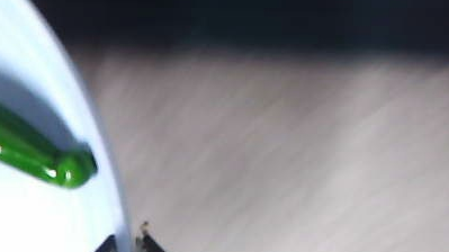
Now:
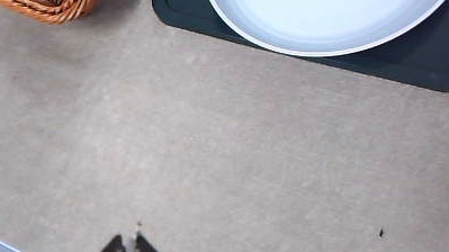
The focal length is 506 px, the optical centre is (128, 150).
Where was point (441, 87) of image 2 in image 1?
out of view
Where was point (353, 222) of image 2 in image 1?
out of view
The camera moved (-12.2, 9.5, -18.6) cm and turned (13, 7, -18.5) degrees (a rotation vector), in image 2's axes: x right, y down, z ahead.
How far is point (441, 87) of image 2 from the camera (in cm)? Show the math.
Same point in image 1: out of view, so can't triangulate
Estimated depth ≈ 36.6 cm
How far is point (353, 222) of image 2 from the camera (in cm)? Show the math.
Same point in image 1: out of view, so can't triangulate
Estimated depth ≈ 36.8 cm
